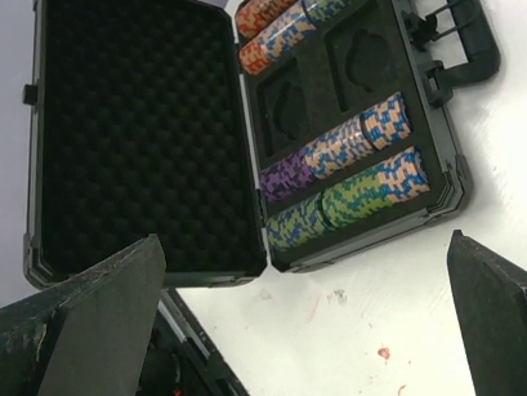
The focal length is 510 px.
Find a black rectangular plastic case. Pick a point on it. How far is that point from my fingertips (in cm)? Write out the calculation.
Where the fingertips would meet: at (304, 249), depth ≈ 14.9 cm
Black rectangular plastic case: at (143, 134), depth ≈ 50.2 cm
Ahead = object depth - fingertip depth = 50.2 - 14.9 = 35.3 cm
Right of the fingertips ≈ -17.5 cm
Down from the fingertips ≈ -6.7 cm
Straight-line distance = √(ahead² + right² + down²) = √(35.3² + (-17.5)² + (-6.7)²) = 40.0 cm
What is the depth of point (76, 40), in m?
0.492
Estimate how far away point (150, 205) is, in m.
0.475
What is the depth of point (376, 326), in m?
0.476
